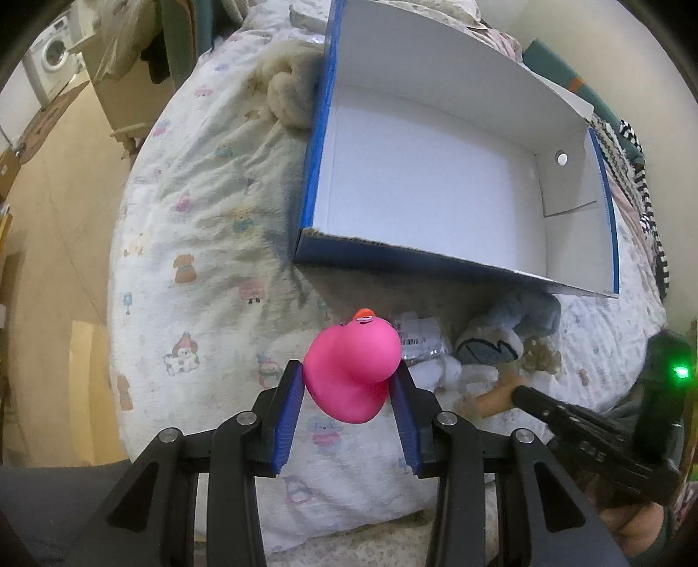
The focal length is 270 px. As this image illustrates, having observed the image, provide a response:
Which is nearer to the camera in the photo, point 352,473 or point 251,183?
point 352,473

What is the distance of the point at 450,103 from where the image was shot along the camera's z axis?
0.25 metres

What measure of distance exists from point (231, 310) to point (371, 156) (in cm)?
19.7

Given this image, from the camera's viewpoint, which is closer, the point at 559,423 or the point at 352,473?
the point at 559,423

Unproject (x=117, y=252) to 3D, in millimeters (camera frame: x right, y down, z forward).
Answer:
(-214, -42, 181)

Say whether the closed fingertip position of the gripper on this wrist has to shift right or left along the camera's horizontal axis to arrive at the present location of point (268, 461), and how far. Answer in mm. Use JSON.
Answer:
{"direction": "left", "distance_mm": 22}

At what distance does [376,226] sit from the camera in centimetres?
24.3

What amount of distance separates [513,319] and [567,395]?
0.656 ft

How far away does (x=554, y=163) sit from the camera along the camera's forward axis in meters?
0.27

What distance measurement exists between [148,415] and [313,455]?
0.439 feet

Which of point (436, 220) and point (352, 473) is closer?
point (352, 473)

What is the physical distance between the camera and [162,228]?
0.20 m

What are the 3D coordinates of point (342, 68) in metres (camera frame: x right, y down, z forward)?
(-0.004, -0.246, 0.212)

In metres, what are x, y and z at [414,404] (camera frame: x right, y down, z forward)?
(0.024, 0.038, 0.088)

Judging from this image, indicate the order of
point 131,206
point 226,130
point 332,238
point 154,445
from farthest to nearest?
point 226,130
point 131,206
point 332,238
point 154,445

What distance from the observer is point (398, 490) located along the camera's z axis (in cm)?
18.5

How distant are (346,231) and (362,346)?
0.16 metres

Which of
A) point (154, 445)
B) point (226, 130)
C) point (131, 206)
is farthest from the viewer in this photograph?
point (226, 130)

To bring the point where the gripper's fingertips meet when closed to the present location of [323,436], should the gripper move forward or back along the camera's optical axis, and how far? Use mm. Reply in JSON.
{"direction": "forward", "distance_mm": 53}

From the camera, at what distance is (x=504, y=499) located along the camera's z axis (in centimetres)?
5.1

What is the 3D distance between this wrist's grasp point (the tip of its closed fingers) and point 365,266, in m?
0.10

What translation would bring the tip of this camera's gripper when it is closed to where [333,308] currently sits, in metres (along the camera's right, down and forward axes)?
(-0.010, -0.025, 0.087)

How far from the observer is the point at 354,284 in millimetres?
227

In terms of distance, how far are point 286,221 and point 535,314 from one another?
0.24m

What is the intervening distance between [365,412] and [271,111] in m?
0.32

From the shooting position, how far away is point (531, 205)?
29.2 cm

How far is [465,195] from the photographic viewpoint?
26.7 cm
